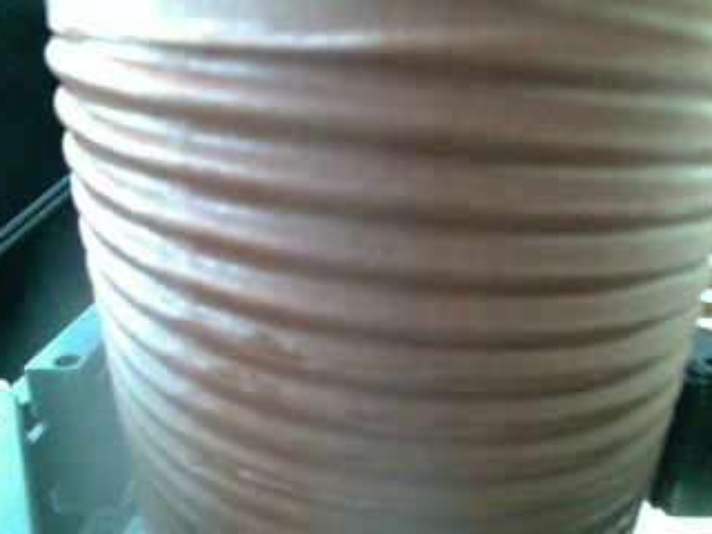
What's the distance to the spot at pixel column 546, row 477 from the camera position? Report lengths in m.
0.057 m
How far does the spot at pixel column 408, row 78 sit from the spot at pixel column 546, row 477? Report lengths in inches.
1.8 in
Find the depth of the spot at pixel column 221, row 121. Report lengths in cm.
4.5 cm
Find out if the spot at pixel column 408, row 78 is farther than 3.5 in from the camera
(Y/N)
N
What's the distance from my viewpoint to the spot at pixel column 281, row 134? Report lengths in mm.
44 mm
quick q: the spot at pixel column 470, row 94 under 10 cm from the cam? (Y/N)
Y
